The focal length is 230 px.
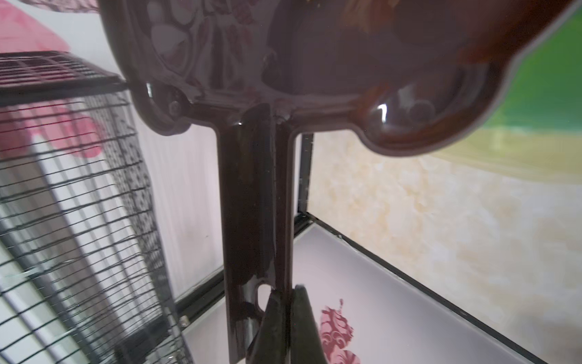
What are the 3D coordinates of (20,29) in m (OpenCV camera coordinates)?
(-0.223, -0.117, 0.177)

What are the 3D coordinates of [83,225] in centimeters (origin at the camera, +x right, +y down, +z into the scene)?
(-22.5, 4.3, 24.2)

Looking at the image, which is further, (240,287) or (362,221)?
(362,221)

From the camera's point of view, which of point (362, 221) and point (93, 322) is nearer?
point (93, 322)

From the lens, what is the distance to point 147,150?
0.916 feet

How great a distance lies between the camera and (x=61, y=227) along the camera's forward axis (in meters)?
0.226

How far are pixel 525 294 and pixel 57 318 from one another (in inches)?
21.73

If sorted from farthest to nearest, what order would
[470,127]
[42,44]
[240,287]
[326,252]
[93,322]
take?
[326,252] > [93,322] > [42,44] > [240,287] > [470,127]

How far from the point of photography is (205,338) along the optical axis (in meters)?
0.380

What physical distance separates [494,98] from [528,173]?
288 mm

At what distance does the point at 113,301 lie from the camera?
29.3 centimetres

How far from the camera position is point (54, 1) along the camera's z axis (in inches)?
7.26

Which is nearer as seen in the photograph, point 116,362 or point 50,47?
point 50,47

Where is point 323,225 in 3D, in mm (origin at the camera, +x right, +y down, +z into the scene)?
(77, 96, 567)

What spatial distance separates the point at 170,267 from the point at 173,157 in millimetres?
174

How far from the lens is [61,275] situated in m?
0.233

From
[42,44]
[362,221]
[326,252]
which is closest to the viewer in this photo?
[42,44]

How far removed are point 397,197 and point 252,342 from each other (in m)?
0.334

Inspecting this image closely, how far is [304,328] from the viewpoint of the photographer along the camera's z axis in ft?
0.240

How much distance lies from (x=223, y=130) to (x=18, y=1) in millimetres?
239

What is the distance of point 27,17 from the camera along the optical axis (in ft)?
0.582

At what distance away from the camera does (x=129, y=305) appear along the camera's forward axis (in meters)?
0.316

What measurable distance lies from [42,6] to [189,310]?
39.9 centimetres
